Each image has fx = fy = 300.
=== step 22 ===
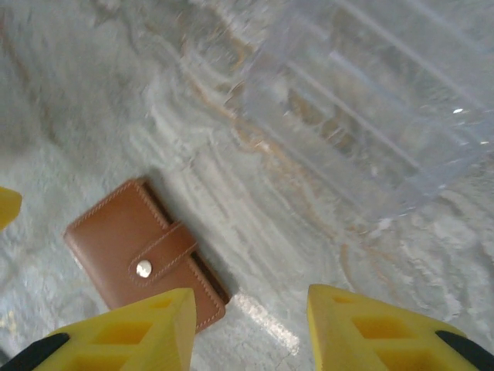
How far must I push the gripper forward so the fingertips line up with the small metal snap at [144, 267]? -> 7.8 cm.
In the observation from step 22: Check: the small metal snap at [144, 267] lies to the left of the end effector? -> Yes.
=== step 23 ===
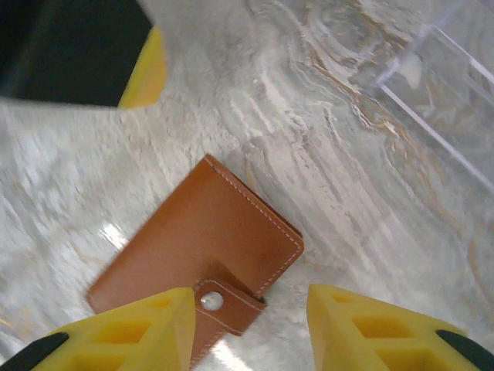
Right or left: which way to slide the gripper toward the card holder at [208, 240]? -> Left.
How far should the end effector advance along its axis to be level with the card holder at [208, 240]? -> 5.9 cm.
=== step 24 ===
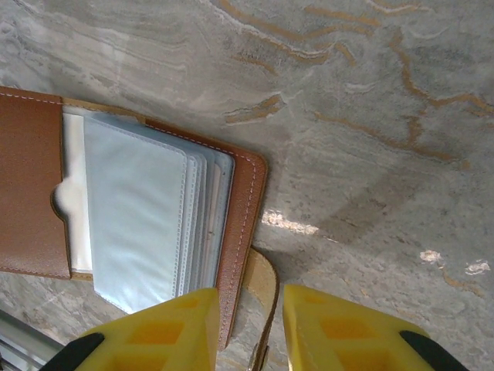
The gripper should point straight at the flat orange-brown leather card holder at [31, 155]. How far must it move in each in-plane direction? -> Left: 10.4 cm / up: 2.5 cm.
